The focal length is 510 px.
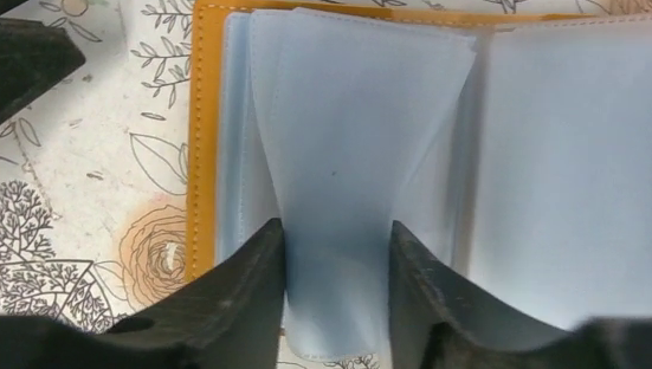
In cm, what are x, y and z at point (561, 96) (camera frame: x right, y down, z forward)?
(6.1, -2.3, 12.9)

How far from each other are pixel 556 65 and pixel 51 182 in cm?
15.8

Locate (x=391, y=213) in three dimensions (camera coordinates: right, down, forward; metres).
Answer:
(0.018, 0.008, 0.142)

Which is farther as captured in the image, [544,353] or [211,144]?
[211,144]

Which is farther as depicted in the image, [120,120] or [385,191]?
[120,120]

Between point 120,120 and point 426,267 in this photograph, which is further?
point 120,120

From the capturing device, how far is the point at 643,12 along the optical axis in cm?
14.2

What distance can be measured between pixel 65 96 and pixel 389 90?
0.342 ft

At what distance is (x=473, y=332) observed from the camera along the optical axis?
7.0 centimetres

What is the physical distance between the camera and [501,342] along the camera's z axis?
6.5 centimetres

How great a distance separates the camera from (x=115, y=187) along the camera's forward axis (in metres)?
0.167

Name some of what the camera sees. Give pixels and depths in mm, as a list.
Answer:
- card holder (494, 153): 139 mm

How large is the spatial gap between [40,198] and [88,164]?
21mm

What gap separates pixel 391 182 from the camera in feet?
0.461

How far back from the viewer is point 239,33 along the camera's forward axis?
0.146 metres

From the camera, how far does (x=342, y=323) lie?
15.0cm

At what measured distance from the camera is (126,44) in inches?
6.28

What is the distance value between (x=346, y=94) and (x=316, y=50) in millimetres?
14
